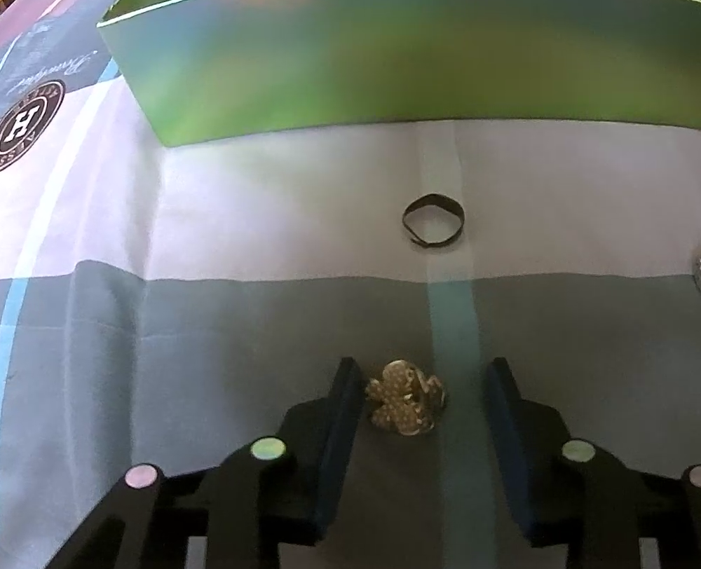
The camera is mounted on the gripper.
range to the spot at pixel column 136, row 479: 7.2 cm
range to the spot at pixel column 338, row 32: 12.6 cm
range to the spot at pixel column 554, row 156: 15.2 cm
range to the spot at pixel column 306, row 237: 15.0 cm
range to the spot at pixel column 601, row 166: 14.8 cm
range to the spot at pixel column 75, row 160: 18.9 cm
